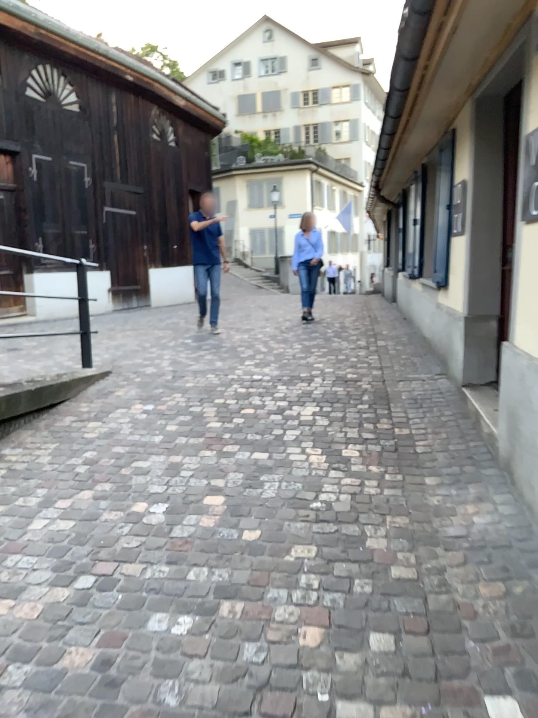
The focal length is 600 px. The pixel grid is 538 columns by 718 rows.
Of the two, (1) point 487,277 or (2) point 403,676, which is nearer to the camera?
(2) point 403,676

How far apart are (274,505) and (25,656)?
4.11 ft

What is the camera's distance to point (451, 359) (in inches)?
182

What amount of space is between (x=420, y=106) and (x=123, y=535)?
147 inches

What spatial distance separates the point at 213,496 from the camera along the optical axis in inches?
117

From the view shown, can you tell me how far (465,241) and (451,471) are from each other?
1.80m

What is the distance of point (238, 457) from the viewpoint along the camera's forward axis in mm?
3455

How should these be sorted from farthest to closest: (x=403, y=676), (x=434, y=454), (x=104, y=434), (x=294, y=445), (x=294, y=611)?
(x=104, y=434) → (x=294, y=445) → (x=434, y=454) → (x=294, y=611) → (x=403, y=676)

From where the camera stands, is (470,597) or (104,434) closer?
(470,597)

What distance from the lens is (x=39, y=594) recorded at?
7.32 feet

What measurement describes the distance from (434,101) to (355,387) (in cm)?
221

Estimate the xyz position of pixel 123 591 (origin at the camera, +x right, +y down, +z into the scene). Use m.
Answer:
(-0.53, 0.89, 2.22)

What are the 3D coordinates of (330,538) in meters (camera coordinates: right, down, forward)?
(0.26, 0.79, 2.53)

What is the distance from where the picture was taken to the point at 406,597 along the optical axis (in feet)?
7.00

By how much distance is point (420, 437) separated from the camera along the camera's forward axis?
360 cm

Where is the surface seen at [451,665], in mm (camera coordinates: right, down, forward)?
(552, 943, 1807)

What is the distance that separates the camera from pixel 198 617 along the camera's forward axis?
2064 millimetres

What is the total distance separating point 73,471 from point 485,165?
3.24m

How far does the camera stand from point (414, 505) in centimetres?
278

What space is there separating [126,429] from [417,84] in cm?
300

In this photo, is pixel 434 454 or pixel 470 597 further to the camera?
pixel 434 454

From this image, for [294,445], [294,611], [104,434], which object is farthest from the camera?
[104,434]

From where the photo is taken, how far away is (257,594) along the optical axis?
2.18 metres
